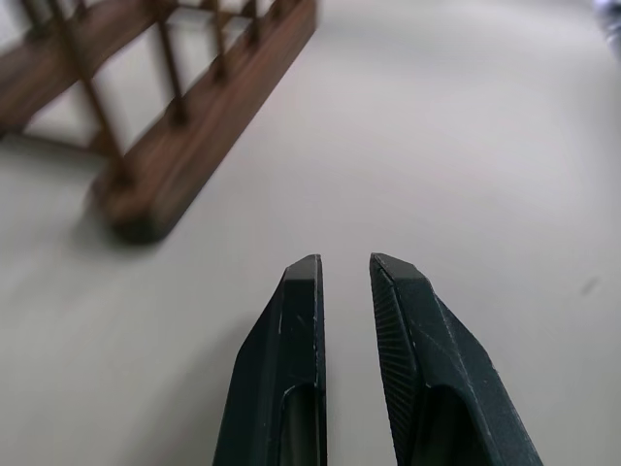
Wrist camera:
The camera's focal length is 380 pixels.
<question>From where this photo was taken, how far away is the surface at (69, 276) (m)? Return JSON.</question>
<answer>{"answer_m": 0.126}</answer>
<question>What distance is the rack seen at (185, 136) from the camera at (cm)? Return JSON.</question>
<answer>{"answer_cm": 14.6}</answer>
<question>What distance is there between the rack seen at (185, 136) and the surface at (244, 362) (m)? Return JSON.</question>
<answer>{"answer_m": 0.106}</answer>
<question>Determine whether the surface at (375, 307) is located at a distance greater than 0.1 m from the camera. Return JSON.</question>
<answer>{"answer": false}</answer>
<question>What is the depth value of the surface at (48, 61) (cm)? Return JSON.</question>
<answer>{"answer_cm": 18.4}</answer>
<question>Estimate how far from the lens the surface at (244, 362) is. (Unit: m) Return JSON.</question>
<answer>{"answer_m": 0.066}</answer>
